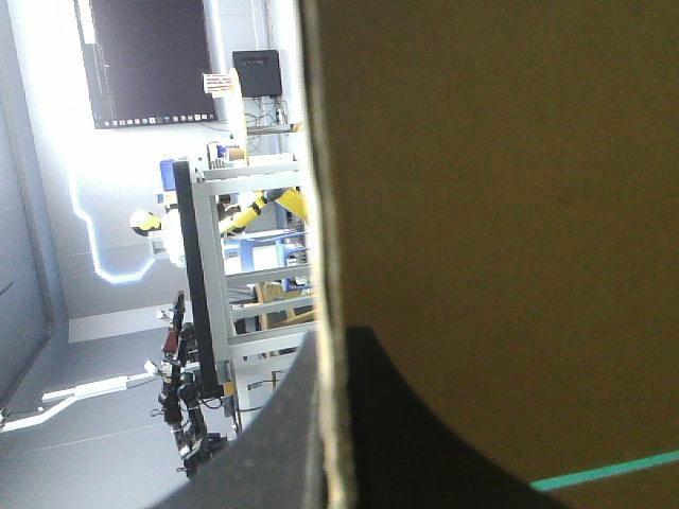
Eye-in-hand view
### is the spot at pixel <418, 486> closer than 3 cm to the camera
no

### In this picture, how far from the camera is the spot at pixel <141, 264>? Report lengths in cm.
approx. 669.8 cm

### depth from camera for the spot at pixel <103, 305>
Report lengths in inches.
approx. 262.5 in

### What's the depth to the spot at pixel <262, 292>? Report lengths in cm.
approx. 366.8 cm

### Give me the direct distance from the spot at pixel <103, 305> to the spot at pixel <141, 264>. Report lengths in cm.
approx. 69.7 cm

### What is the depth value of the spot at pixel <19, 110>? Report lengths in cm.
approx. 609.3 cm

